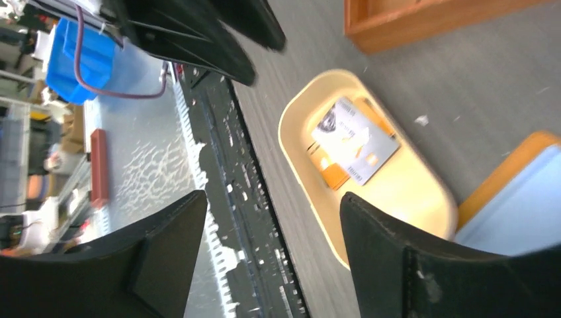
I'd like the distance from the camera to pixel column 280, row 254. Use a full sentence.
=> Pixel column 280, row 254 sits 34.0 centimeters from the camera.
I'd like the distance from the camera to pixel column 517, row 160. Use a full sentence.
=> Pixel column 517, row 160 sits 20.8 centimeters from the camera.
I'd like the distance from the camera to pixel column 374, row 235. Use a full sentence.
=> Pixel column 374, row 235 sits 9.8 centimeters from the camera.
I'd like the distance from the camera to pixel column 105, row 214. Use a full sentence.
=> Pixel column 105, row 214 sits 68.6 centimeters from the camera.
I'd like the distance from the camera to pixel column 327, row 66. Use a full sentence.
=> Pixel column 327, row 66 sits 33.3 centimeters from the camera.
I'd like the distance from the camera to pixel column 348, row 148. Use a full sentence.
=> Pixel column 348, row 148 sits 29.1 centimeters from the camera.
